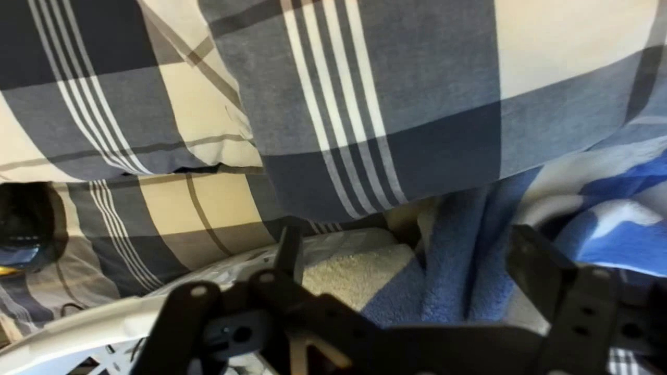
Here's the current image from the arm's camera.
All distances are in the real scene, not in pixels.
Question: Distance between the point at (590, 134) and the point at (28, 121) please
Answer: 459 mm.

Question: Distance of the point at (44, 100) from camera < 800 mm? Answer yes or no.
Answer: Yes.

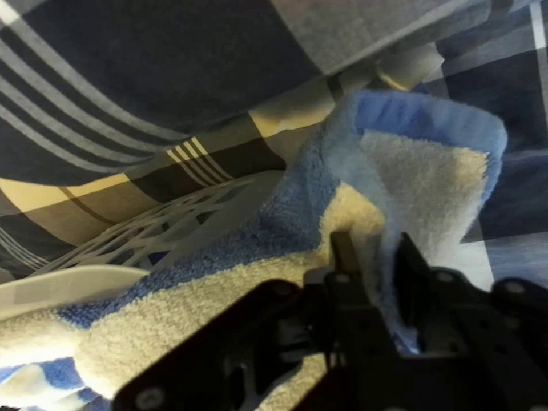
Question: Distance between the point at (489, 149) and the point at (168, 206) please
Answer: 325 mm.

Question: Distance of the point at (260, 133) from camera < 200 mm? Answer yes or no.
Answer: No.

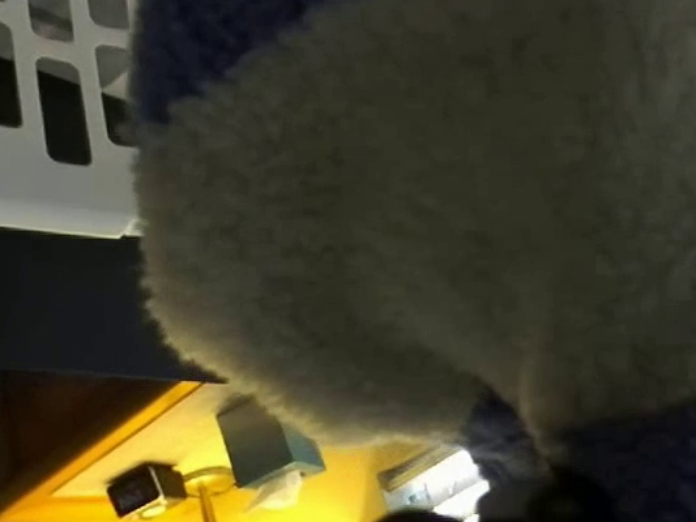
Question: Distance between the point at (189, 324) and the point at (238, 285) please
Answer: 9 mm.

Question: Distance of the point at (640, 414) from camera < 50 mm? Answer yes or no.
Answer: No.

